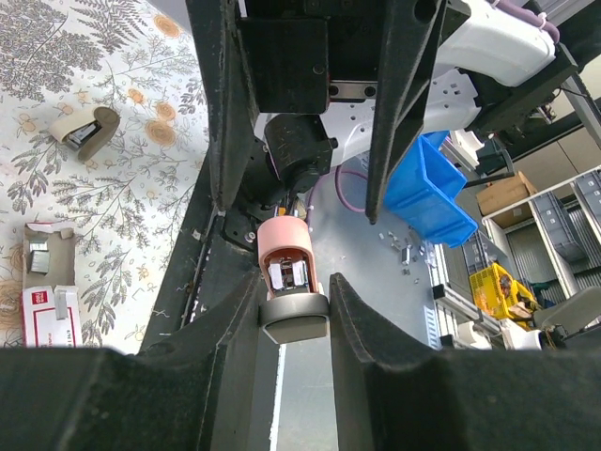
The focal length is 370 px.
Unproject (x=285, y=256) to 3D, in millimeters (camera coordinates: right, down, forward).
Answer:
(-7, 10, 147)

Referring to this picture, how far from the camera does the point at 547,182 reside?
459.0 centimetres

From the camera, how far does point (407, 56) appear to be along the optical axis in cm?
13.5

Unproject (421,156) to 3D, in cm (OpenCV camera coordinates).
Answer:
(24.4, -15.3, 75.3)

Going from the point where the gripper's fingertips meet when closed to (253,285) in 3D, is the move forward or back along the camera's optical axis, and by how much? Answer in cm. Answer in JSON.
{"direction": "back", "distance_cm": 2.4}

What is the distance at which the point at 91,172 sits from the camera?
38.1 centimetres

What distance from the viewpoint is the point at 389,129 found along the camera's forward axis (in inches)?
5.45

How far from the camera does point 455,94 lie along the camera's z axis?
17.32 inches

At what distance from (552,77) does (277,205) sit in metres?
0.357

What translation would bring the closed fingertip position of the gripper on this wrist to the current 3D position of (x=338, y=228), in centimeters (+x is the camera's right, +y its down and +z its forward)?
(6.6, -2.1, 49.7)

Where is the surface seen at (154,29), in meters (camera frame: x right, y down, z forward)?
(-0.222, -0.300, 0.541)

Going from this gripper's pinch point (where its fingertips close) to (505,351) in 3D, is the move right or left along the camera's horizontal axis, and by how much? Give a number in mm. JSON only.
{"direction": "right", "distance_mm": 23}

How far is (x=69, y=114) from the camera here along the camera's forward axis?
39.2cm

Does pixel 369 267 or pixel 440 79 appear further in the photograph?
pixel 369 267

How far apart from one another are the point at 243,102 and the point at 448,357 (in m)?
0.157

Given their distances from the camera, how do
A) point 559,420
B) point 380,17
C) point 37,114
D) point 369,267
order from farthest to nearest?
1. point 369,267
2. point 37,114
3. point 380,17
4. point 559,420

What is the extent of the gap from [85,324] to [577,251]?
4.620 m

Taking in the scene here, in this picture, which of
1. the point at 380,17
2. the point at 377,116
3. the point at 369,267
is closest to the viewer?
the point at 377,116

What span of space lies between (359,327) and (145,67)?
1.741 ft

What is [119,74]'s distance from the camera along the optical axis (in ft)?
1.514

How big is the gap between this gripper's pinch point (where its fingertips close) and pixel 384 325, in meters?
0.065

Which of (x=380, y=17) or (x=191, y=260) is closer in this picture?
(x=380, y=17)

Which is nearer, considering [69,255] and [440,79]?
[69,255]

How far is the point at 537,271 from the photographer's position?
13.322ft

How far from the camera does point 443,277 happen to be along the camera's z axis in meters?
0.850

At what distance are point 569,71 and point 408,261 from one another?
0.444 metres

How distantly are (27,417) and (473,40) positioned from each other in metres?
0.384
